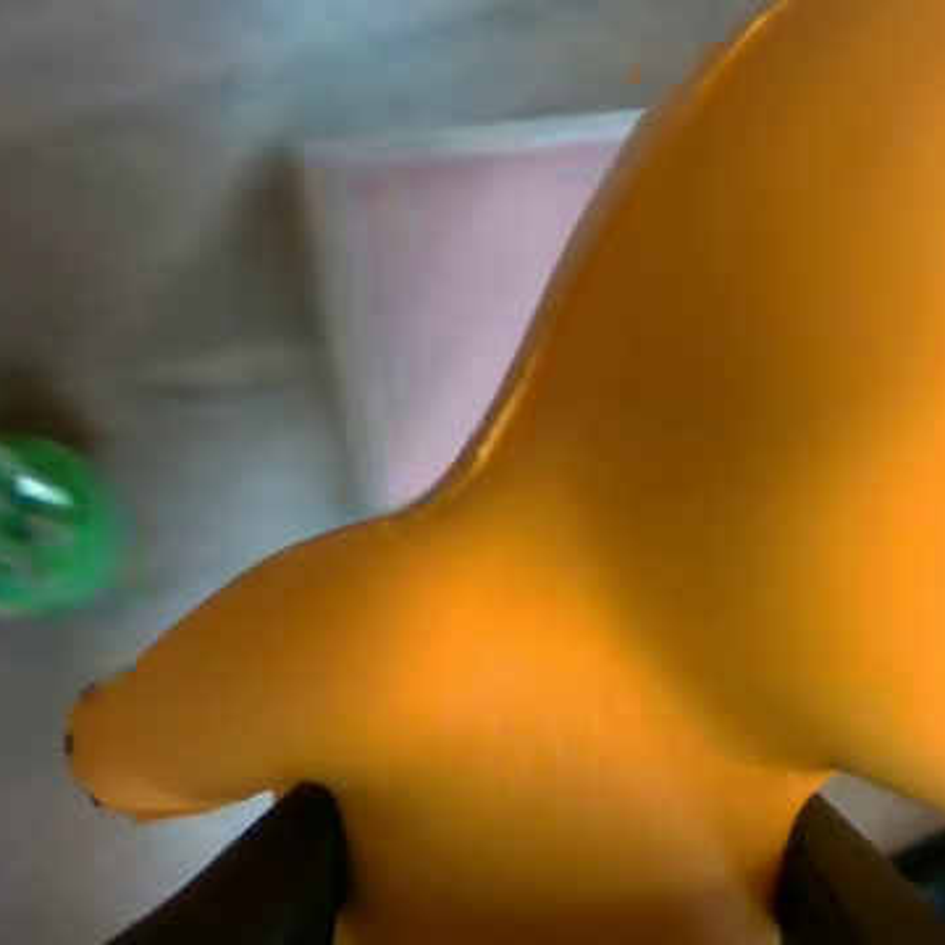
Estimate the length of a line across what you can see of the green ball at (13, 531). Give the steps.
True size ≈ 5.4 cm
Edges: (8, 434), (18, 615)
Apparent size = sqrt((18 - 8)^2 + (615 - 434)^2) = 181 px
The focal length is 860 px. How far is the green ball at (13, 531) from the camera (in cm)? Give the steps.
Distance = focal length * true size / apparent size = 860 * 5.4 / 181 = 25.7 cm
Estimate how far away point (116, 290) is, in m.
0.257
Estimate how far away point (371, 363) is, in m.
0.293
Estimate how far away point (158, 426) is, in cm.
27.6
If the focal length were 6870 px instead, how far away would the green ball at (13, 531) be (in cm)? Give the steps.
Distance = focal length * true size / apparent size = 6870 * 5.4 / 181 = 205.0 cm
